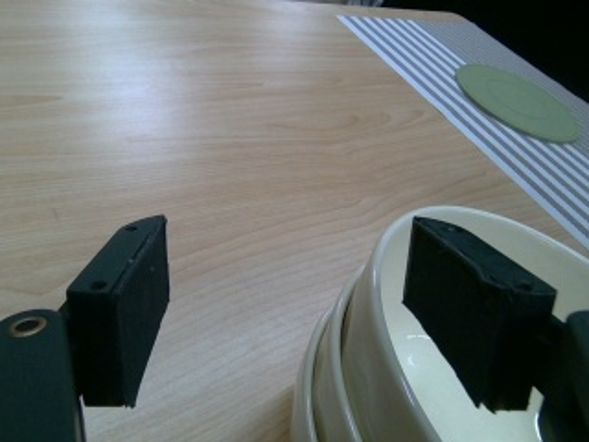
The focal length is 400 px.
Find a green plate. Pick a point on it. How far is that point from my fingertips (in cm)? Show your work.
Where the fingertips would meet: at (288, 247), depth ~ 11.4 cm
Green plate: at (501, 93), depth ~ 49.9 cm
Forward = object depth - fingertip depth = 49.9 - 11.4 = 38.5 cm
Right of the fingertips ~ 30.2 cm
Down from the fingertips ~ -16.9 cm
Total distance = sqrt(forward**2 + right**2 + down**2) = sqrt(38.5**2 + 30.2**2 + (-16.9)**2) = 51.8 cm
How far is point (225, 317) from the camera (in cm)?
21.4
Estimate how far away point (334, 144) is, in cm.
34.1
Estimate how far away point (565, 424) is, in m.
0.06
